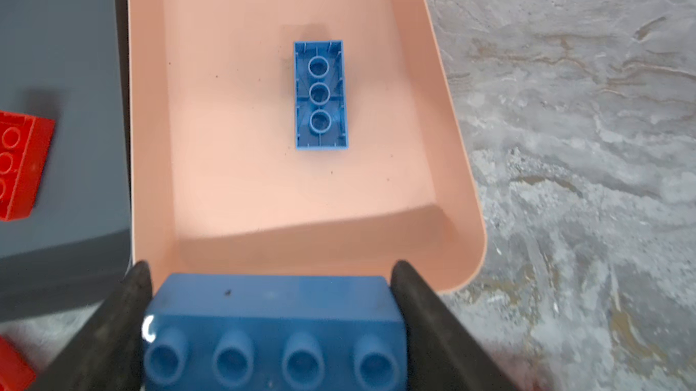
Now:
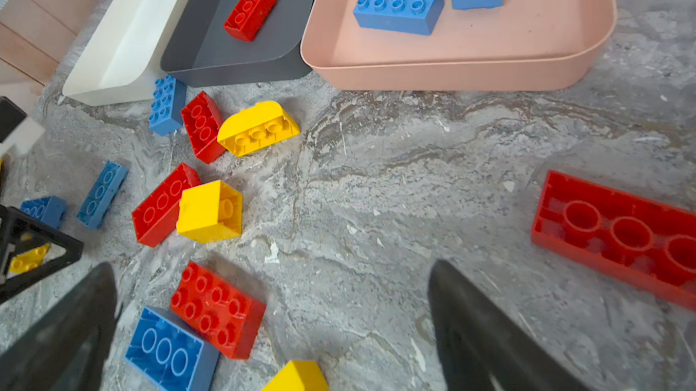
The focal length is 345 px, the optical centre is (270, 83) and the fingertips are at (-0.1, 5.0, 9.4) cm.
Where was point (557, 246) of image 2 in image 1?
out of view
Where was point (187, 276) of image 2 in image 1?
out of view
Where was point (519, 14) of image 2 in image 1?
[371, 153]
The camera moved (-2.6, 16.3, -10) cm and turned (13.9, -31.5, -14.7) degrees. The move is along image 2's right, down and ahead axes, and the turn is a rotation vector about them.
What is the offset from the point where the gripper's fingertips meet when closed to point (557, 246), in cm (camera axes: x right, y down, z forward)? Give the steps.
Match in image 1: out of view, so can't triangulate
Depth by eye ≈ 15.9 cm
Right of the camera ≈ 13.3 cm
Down from the camera ≈ 7.1 cm
Offset = (right, down, depth) − fingertips = (13.3, 7.1, 15.9) − (-0.1, 5.0, 9.4) = (13.4, 2.1, 6.5) cm
Between the fingers? no
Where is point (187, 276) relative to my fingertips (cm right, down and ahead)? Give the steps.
Match in image 1: out of view, so can't triangulate
Depth by eye ≈ 24.8 cm
Right of the camera ≈ -6.0 cm
Down from the camera ≈ 13.0 cm
Offset = (right, down, depth) − fingertips = (-6.0, 13.0, 24.8) − (-0.1, 5.0, 9.4) = (-5.9, 8.0, 15.4) cm
Between the fingers? no
